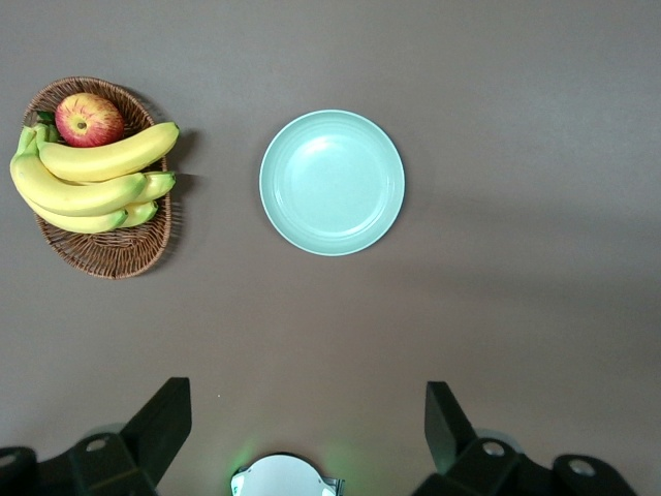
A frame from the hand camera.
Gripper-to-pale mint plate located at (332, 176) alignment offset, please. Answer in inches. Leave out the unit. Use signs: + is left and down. [+0, -5]
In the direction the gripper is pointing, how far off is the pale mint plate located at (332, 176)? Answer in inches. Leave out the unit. 16
